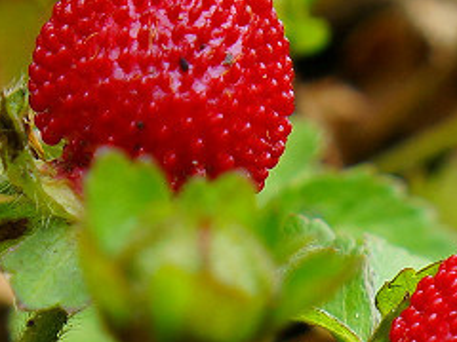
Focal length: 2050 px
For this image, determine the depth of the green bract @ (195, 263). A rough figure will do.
About 8 cm.

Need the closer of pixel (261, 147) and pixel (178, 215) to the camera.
Pixel (178, 215).

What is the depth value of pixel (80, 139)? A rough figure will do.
About 10 cm.

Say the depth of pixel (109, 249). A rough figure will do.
About 8 cm.

